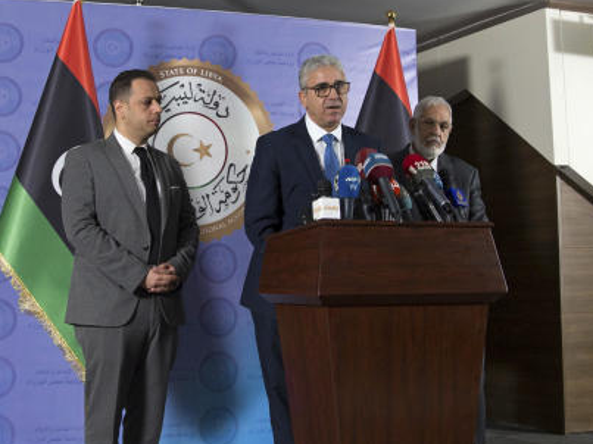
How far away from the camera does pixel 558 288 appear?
19.7 ft

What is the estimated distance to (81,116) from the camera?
4.87 meters

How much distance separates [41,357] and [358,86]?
2.08m

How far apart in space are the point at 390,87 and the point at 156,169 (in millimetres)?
2200

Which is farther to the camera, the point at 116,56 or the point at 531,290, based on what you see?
the point at 531,290

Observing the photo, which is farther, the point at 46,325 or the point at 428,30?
the point at 428,30

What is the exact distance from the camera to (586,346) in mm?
6024

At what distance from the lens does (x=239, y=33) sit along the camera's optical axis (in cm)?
515

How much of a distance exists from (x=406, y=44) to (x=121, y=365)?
2.88m

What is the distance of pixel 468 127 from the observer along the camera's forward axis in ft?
22.3

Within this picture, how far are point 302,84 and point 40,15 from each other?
6.75ft

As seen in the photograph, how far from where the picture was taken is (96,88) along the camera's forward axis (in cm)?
496

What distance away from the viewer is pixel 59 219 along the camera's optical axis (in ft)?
15.8

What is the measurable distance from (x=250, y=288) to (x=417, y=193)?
799 millimetres

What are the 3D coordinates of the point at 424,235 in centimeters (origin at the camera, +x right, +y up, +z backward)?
(32, -3, -262)

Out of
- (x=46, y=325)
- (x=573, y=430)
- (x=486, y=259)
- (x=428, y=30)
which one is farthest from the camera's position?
(x=428, y=30)

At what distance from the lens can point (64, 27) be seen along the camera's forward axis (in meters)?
4.96

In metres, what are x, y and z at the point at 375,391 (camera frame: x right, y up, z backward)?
(0.19, -0.41, -2.58)

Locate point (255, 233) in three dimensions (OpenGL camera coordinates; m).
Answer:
(-0.13, -0.03, -3.35)

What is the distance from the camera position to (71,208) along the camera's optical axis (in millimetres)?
3438

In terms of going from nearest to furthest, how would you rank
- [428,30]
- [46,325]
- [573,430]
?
1. [46,325]
2. [573,430]
3. [428,30]

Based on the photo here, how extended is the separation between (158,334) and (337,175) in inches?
42.2

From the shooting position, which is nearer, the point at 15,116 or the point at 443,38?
the point at 15,116
